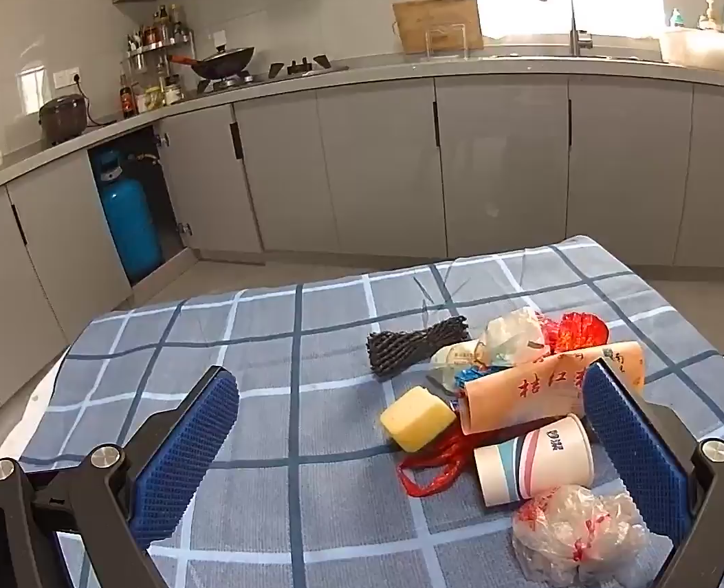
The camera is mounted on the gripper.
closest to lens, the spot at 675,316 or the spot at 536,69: spot at 675,316
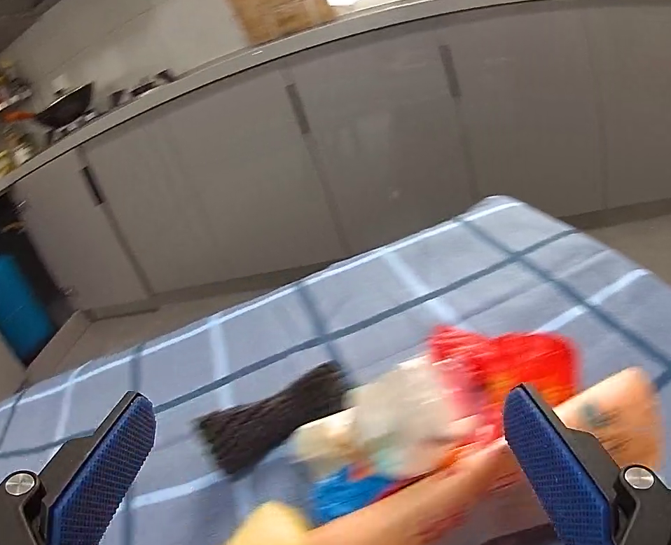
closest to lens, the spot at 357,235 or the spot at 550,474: spot at 550,474
